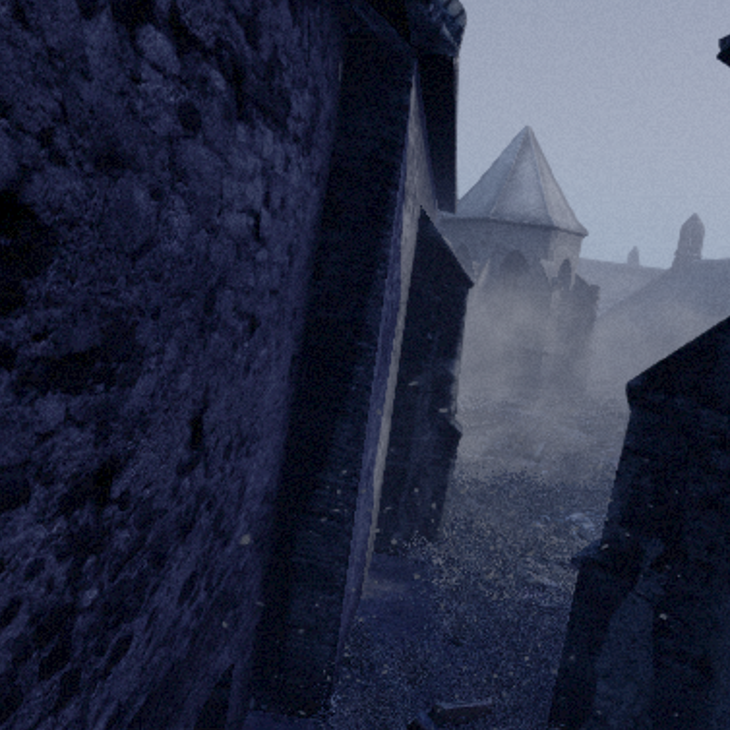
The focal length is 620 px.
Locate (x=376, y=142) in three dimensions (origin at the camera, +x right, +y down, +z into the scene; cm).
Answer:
(13, -216, 589)

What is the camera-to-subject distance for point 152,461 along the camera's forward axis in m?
2.97

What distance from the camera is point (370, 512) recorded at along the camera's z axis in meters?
8.75

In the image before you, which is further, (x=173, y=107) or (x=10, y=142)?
(x=173, y=107)

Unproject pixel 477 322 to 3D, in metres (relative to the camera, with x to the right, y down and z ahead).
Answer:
(4.95, -1.90, 26.43)

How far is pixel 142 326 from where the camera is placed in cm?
266

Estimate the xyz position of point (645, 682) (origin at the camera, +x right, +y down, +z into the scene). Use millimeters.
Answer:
(2711, 3032, 5858)

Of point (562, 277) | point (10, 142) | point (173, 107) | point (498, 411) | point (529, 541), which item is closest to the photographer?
point (10, 142)

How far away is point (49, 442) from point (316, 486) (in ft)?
14.6

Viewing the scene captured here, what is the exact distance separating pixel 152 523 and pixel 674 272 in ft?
182

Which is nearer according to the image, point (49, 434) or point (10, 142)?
point (10, 142)

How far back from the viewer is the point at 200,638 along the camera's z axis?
433cm

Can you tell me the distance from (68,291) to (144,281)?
1.67 feet

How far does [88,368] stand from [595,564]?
211 inches

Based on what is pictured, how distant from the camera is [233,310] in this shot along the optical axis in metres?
3.75

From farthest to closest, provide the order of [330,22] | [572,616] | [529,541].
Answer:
[529,541] → [572,616] → [330,22]

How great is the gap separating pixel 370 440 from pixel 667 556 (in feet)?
10.6

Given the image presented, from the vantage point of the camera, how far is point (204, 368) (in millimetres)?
3432

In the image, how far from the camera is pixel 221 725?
226 inches

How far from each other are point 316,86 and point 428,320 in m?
5.70

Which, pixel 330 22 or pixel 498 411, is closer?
pixel 330 22

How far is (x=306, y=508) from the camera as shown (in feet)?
21.4

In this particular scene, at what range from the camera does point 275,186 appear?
420 centimetres
